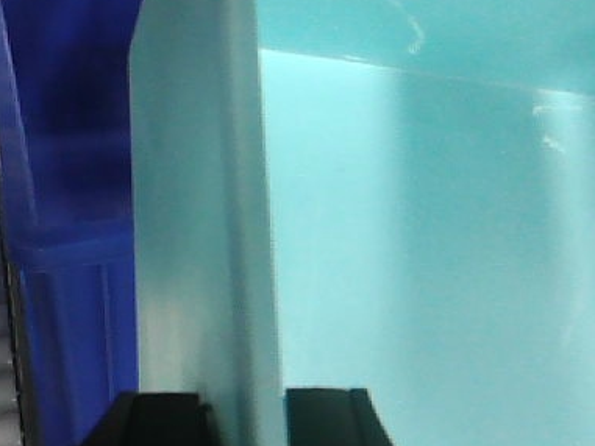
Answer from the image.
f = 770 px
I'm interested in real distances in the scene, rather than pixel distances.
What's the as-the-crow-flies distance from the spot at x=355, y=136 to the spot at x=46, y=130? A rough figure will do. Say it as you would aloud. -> Fifty-nine centimetres.
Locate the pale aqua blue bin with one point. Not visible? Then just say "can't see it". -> x=495, y=269
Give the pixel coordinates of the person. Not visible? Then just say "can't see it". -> can't see it
